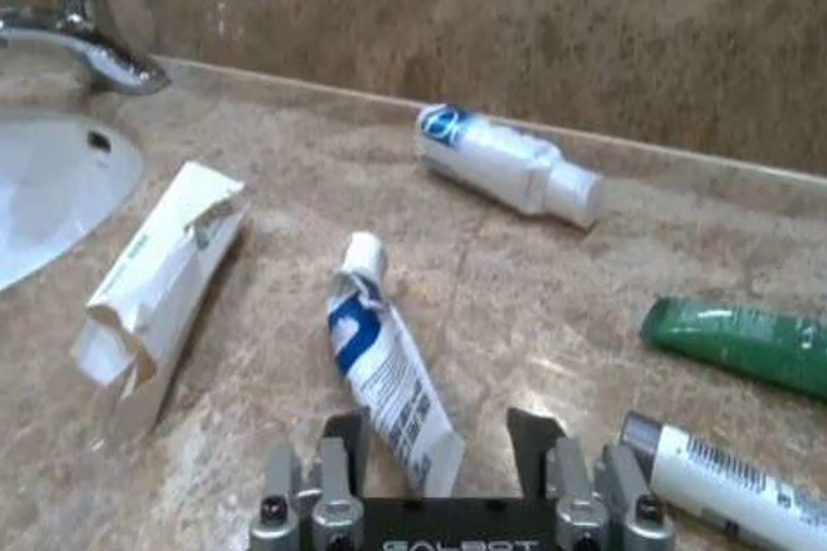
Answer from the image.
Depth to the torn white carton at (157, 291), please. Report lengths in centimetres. 27.3 cm.
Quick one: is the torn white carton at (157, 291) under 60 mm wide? Yes
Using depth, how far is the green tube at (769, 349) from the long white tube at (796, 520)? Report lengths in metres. approx 0.067 m
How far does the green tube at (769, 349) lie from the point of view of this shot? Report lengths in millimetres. 243 mm, roughly.
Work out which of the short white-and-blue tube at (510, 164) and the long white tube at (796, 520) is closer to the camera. It's the long white tube.
